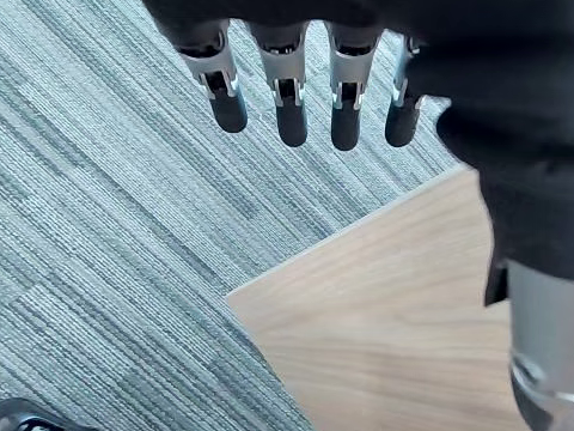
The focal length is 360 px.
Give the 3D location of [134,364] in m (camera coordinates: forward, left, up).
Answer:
(0.486, 0.188, -0.186)

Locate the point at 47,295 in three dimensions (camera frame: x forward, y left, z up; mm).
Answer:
(477, 284, -95)

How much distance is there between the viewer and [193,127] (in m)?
0.624

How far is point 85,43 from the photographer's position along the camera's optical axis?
0.595 metres

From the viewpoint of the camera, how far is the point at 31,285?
47.5 centimetres

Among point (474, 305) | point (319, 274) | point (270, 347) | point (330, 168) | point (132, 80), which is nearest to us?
point (474, 305)

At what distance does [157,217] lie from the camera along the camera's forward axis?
1.821 feet

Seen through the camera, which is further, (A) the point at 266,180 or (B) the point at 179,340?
(A) the point at 266,180

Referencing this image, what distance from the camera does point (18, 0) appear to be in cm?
57.4

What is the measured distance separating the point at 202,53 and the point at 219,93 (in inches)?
1.12

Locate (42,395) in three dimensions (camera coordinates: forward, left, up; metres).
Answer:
(0.446, 0.270, -0.201)

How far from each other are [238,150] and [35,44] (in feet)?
1.027

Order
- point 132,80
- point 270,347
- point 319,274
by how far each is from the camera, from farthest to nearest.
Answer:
point 132,80
point 270,347
point 319,274

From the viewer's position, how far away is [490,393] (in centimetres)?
20.1

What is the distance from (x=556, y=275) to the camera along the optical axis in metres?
0.051

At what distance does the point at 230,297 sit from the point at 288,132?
0.317 meters

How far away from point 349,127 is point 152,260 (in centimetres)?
43.3

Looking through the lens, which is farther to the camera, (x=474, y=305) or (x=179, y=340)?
(x=179, y=340)

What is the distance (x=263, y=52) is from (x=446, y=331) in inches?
7.03

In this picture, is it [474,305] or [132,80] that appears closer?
[474,305]

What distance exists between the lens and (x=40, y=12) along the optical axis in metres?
0.582

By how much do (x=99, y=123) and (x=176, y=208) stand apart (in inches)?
6.37

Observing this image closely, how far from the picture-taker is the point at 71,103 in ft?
1.832
